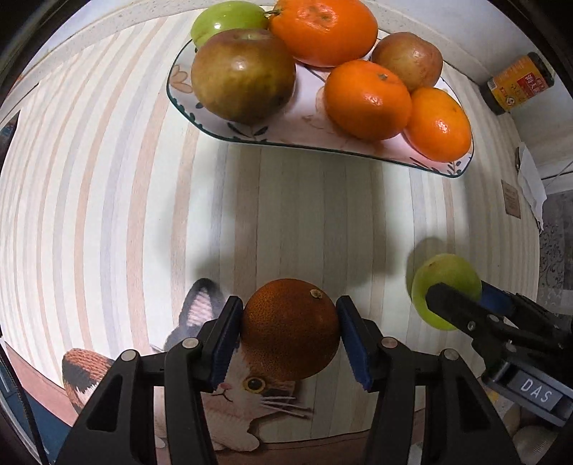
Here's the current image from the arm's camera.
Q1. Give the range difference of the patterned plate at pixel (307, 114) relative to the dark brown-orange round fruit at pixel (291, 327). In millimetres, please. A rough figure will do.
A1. Approximately 43 millimetres.

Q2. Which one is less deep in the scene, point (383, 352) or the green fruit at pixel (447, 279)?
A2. Point (383, 352).

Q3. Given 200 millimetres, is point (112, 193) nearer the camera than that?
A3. Yes.

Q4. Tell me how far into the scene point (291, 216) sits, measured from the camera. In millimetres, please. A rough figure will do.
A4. Approximately 140 millimetres.

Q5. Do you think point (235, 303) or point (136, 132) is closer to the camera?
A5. Point (235, 303).

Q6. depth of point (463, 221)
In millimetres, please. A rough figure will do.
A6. Approximately 164 millimetres.

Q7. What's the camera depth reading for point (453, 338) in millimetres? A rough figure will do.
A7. Approximately 157 millimetres.

